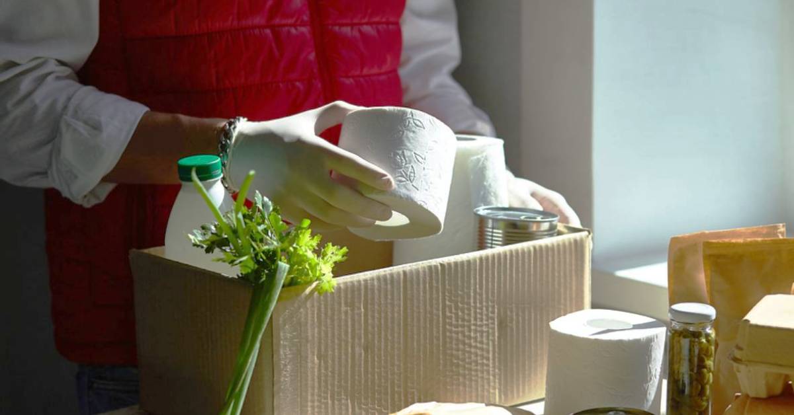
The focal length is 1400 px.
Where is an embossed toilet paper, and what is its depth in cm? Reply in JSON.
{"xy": [405, 164], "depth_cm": 114.9}
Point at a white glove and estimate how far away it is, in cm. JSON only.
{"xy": [309, 169], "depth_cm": 118.8}
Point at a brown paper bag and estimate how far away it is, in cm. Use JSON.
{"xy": [692, 260], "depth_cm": 118.6}
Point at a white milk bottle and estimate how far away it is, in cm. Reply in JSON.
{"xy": [195, 213], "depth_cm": 114.3}
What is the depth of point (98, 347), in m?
1.464
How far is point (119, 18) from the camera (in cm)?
139.7
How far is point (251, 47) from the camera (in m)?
1.458
